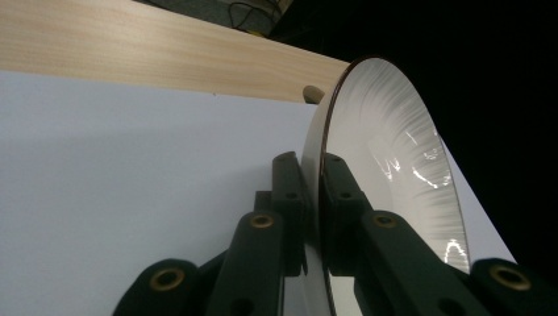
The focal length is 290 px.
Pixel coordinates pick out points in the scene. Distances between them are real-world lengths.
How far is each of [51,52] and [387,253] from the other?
0.209 m

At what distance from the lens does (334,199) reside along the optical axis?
3.00 inches

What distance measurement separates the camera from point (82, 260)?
11.4 centimetres

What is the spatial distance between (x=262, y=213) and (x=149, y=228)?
3.37 inches

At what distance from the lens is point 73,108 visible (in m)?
0.138

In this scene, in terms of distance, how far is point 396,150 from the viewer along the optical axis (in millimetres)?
204

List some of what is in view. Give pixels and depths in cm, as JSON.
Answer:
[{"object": "plate", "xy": [388, 152], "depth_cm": 20.2}]

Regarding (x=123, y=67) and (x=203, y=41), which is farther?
(x=203, y=41)

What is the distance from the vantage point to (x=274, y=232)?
0.066 m

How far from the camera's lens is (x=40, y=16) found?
0.174 meters

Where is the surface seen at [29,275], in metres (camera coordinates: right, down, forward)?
(-0.090, 0.043, 0.103)

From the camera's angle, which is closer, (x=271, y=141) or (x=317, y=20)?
(x=271, y=141)

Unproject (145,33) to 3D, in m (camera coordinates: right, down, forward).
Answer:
(-0.102, -0.095, 0.217)

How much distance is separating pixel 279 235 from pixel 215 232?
0.098 meters

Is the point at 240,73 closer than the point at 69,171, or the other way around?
the point at 69,171

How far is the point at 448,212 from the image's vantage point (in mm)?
207

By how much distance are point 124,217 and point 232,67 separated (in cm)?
17.3

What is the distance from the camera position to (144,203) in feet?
0.453
